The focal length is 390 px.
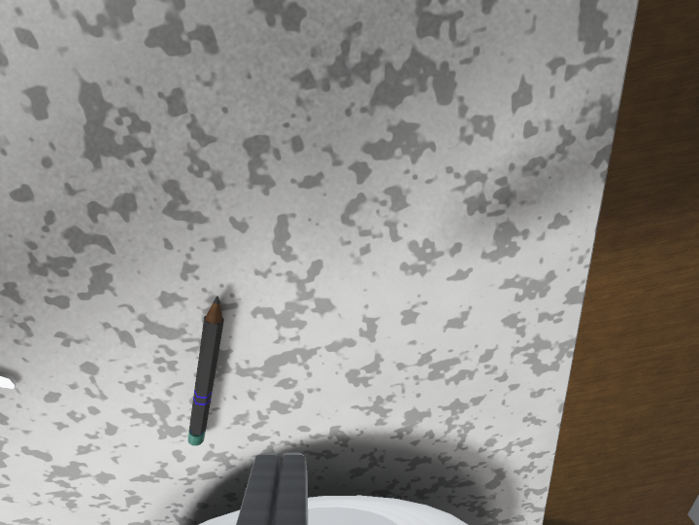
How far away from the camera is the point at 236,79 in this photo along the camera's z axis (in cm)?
12.1

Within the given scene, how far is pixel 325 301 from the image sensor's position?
0.168 m

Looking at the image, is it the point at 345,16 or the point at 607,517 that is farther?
the point at 607,517

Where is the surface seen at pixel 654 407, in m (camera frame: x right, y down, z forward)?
(1.240, 0.589, 1.601)

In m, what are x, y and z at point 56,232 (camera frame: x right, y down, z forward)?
(-0.104, -0.011, 0.141)

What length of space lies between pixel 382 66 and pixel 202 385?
5.84 inches

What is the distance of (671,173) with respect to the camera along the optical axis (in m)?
1.057

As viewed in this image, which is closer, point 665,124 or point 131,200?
point 131,200

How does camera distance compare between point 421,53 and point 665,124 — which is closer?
point 421,53

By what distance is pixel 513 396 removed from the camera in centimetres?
21.3

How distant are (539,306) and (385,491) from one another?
155mm

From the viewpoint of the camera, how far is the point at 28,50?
112mm

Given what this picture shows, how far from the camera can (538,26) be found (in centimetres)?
12.2

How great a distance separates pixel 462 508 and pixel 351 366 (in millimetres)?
163

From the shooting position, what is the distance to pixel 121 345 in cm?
16.9

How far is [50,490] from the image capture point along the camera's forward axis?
8.48 inches

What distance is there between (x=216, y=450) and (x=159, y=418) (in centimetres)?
3.7

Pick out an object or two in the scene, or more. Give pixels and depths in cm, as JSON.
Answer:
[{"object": "pencil", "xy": [206, 372], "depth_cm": 17.2}]
